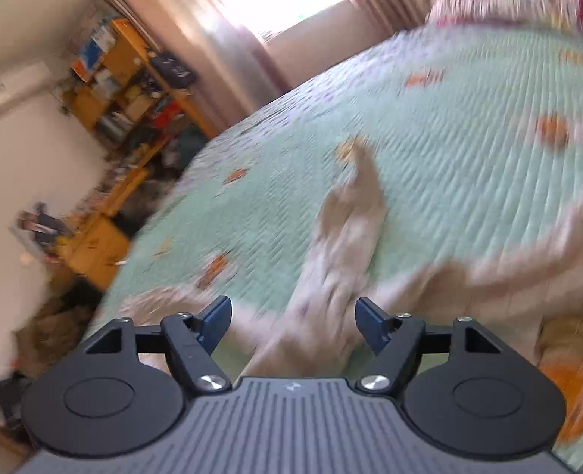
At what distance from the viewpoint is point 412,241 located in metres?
0.266

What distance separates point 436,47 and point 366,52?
0.517 metres

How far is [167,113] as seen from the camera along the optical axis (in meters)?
2.028

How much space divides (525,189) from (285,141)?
579mm

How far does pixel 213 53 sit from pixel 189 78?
0.995 feet

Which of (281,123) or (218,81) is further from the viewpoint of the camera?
(218,81)

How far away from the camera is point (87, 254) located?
4.338 feet

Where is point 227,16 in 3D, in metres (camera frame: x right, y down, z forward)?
(-0.535, -1.821, 1.724)

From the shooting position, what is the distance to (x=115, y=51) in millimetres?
1599

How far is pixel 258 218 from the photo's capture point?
1.567 feet

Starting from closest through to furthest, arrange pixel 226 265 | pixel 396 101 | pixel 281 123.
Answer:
pixel 226 265 < pixel 396 101 < pixel 281 123

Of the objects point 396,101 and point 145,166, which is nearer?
point 396,101

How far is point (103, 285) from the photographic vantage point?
1348mm

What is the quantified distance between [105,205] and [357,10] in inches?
95.19

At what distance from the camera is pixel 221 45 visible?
188.6 cm

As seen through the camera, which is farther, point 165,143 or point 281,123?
point 165,143

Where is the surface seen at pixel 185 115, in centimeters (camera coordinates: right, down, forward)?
(-88.9, -101.1, 206.0)

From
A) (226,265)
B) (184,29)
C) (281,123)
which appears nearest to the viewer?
(226,265)

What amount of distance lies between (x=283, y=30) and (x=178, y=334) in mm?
2529

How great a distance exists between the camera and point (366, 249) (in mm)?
283

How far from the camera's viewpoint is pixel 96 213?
1452 millimetres

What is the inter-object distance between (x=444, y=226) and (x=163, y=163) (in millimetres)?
2464

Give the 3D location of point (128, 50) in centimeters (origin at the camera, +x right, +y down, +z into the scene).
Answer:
(-134.9, -152.7, 160.9)
